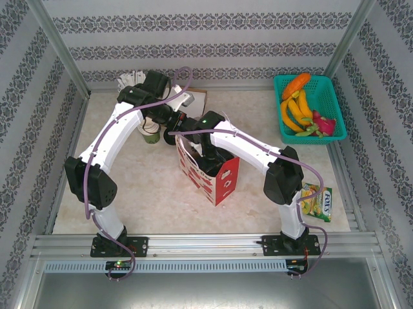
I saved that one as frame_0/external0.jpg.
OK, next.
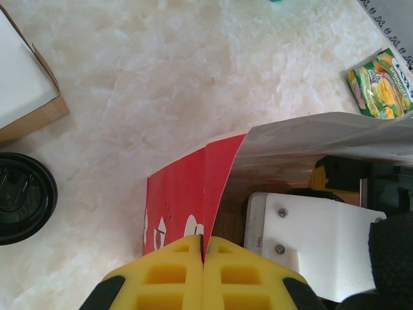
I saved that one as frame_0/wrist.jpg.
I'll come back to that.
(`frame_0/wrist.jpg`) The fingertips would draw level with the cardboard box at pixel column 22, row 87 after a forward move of 0.187 m.
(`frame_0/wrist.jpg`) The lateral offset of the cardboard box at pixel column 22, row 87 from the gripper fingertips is 0.183 m left.
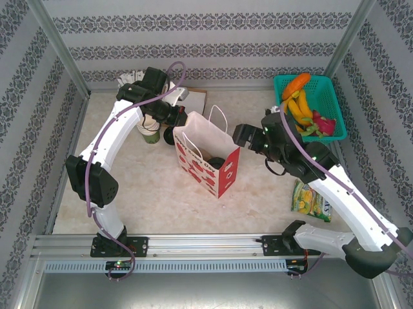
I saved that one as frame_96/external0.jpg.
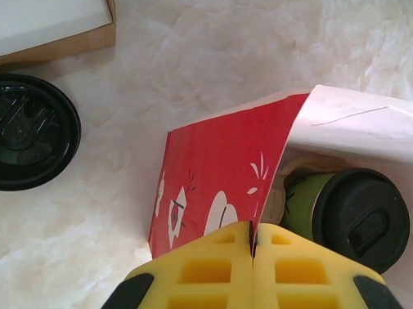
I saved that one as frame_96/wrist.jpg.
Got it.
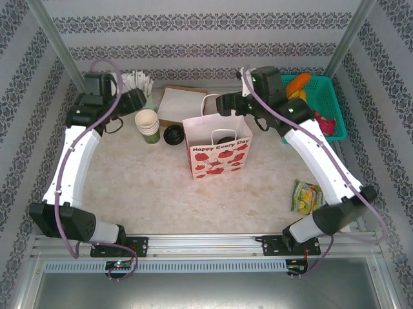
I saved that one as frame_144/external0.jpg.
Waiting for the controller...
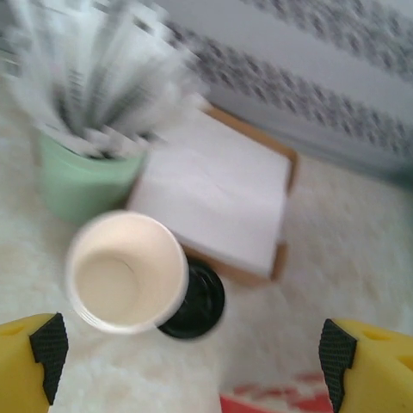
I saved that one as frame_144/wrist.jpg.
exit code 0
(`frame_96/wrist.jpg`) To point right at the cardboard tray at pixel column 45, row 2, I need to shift 0.163 m left and 0.048 m up.
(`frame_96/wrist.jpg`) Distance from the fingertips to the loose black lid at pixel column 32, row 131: 0.243 m.
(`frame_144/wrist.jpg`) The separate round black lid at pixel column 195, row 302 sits 0.319 m from the gripper's fingertips.
